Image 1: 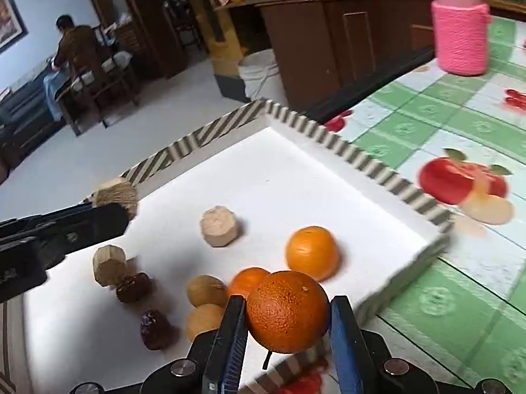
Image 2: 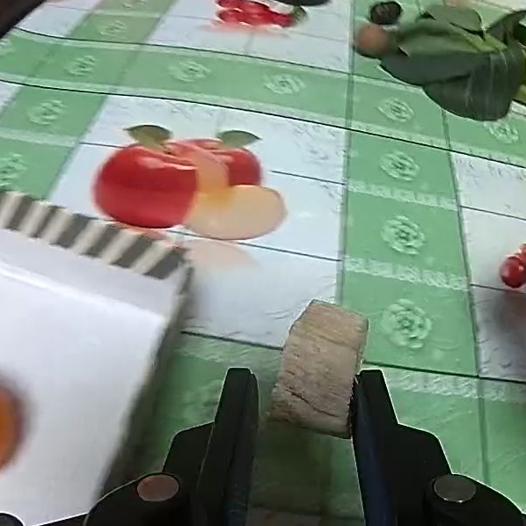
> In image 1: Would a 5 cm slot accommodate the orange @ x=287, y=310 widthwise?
yes
